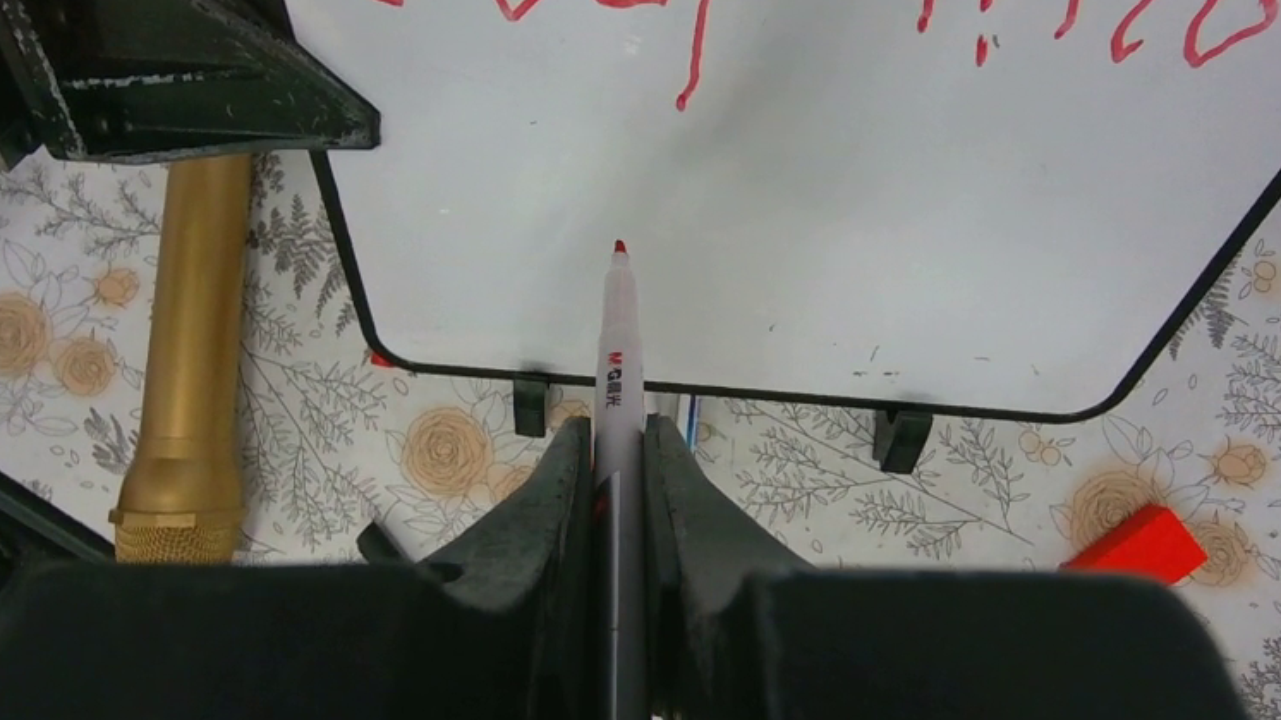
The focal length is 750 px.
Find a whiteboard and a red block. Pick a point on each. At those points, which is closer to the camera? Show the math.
Whiteboard: pixel (928, 189), depth ≈ 22.5 cm
Red block: pixel (1149, 549), depth ≈ 29.9 cm
Depths: 22.5 < 29.9
Closer to the camera: whiteboard
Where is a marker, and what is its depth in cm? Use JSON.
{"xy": [619, 421], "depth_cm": 14.5}
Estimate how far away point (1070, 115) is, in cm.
20.3
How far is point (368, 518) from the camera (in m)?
0.329
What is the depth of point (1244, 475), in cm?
31.1
